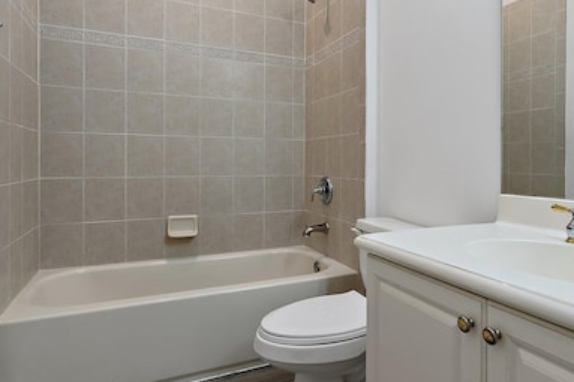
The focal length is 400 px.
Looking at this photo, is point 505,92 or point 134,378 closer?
point 505,92

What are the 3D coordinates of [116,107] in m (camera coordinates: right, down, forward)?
(-0.97, -0.50, 2.47)

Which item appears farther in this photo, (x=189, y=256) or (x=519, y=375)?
(x=189, y=256)

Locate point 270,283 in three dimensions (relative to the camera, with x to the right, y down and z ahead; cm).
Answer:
(-7, 48, 216)

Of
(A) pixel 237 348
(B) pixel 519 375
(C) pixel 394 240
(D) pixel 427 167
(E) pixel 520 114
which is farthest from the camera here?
(A) pixel 237 348

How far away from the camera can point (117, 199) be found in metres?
2.52

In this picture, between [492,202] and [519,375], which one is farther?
[492,202]

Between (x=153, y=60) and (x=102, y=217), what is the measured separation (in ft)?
3.18

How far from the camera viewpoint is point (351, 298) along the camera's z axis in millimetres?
1816

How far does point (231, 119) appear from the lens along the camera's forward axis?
2.67m

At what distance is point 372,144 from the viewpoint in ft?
6.77

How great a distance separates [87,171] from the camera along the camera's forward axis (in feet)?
8.04

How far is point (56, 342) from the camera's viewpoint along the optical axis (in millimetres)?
1838

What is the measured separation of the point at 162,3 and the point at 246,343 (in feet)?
6.60

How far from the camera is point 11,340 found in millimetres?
1772

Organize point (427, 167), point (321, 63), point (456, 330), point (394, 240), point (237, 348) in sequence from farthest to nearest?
point (321, 63), point (237, 348), point (427, 167), point (394, 240), point (456, 330)

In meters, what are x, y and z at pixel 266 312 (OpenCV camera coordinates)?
(-0.09, 0.61, 2.12)

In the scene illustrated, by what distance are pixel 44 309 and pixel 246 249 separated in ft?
3.80

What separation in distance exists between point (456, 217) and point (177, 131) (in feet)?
5.81

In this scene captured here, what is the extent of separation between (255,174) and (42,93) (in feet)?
4.09

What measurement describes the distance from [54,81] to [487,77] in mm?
2224

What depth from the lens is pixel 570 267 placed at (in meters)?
0.94

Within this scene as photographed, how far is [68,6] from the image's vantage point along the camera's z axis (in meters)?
2.33
